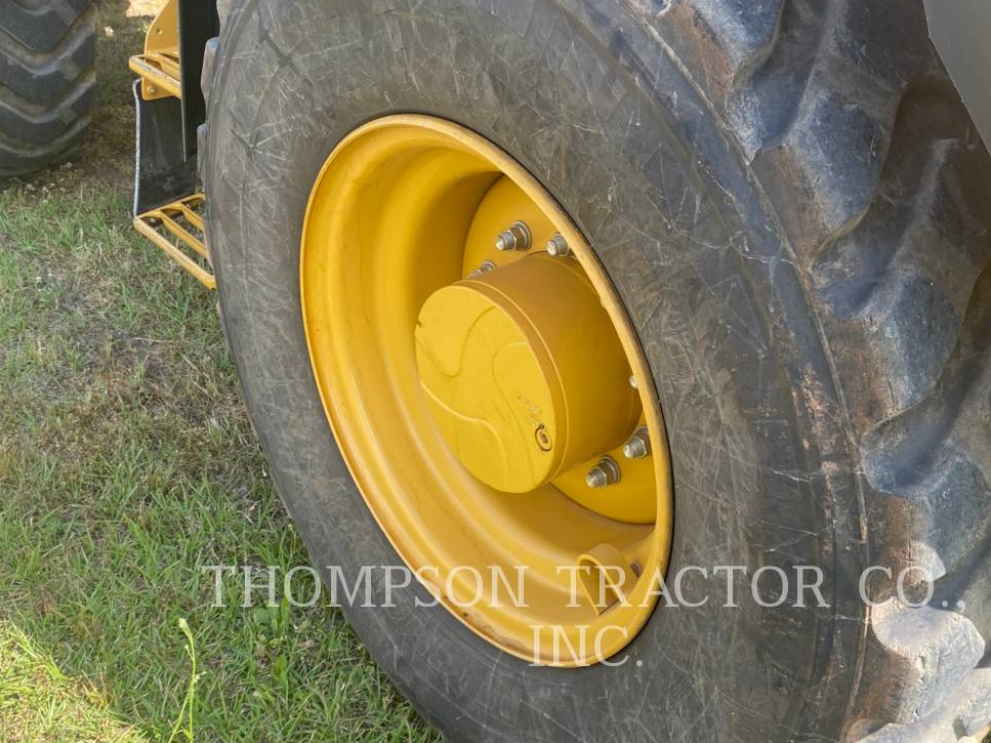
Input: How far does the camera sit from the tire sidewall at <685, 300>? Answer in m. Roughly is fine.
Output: Around 1.7 m.
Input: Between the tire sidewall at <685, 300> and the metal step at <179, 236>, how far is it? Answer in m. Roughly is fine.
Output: Around 1.5 m.
